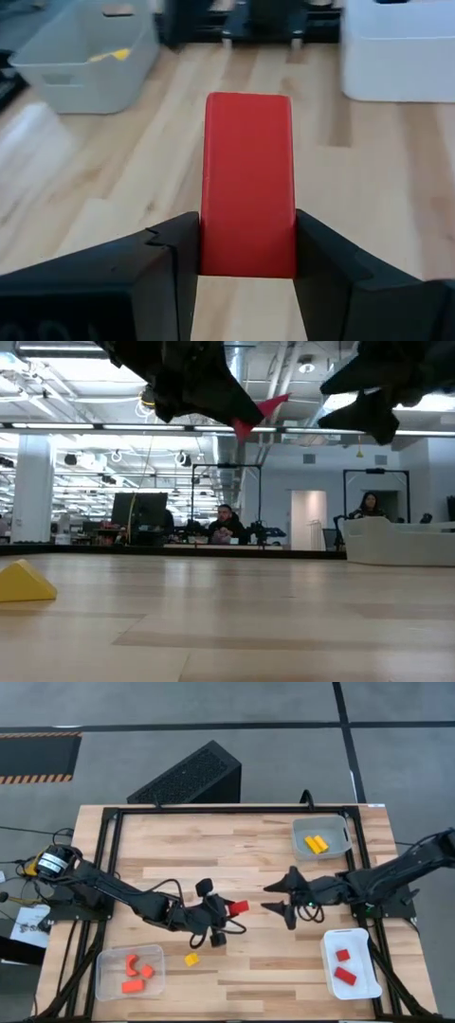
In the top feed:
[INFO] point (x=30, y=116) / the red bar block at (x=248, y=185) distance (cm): 44.7
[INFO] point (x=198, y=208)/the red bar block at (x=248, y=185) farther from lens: point (x=198, y=208)
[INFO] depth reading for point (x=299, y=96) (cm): 39.3
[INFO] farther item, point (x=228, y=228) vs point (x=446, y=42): point (x=446, y=42)
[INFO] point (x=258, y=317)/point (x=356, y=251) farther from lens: point (x=258, y=317)
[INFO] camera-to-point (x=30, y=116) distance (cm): 43.0
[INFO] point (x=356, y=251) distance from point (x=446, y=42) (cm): 32.3
